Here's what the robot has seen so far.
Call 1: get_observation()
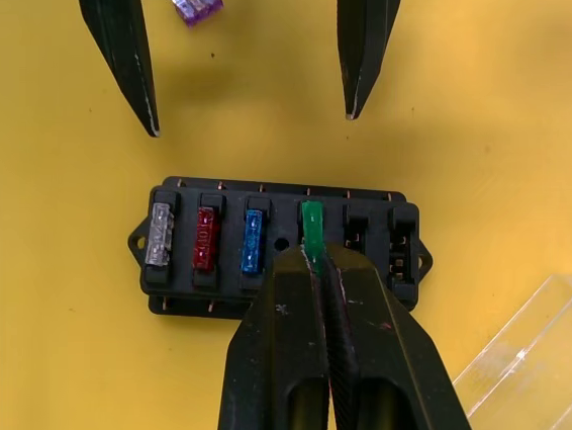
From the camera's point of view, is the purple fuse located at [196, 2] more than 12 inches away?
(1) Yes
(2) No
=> 2
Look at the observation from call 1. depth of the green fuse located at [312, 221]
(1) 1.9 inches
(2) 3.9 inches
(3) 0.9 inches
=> 2
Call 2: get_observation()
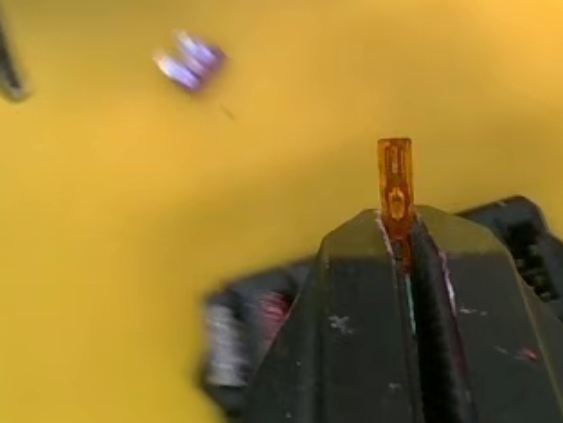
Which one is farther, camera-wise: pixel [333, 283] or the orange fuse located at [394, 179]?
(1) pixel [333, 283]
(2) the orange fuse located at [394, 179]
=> 2
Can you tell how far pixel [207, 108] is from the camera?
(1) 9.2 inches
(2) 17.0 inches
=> 1
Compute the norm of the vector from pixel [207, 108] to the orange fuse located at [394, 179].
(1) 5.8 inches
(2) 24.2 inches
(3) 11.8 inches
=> 1
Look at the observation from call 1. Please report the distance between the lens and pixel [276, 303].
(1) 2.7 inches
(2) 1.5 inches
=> 1
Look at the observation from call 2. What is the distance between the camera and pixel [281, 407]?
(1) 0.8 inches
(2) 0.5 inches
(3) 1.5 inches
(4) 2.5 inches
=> 4
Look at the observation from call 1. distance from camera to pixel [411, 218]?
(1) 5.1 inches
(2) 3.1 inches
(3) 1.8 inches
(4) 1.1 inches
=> 1
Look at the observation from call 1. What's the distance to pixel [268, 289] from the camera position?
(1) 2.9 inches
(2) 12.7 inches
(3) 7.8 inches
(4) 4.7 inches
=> 1
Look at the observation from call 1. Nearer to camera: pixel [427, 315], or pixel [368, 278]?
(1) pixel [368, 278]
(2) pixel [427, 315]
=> 1
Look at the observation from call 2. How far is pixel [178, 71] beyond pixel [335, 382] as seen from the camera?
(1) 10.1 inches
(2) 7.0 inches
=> 2
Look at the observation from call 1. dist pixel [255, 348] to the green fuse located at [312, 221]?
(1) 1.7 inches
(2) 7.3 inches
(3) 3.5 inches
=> 1
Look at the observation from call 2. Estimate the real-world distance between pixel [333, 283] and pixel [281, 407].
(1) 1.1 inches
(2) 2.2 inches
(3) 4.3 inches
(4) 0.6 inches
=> 4
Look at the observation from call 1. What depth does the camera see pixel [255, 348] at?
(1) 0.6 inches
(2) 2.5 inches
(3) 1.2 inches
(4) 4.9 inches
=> 2
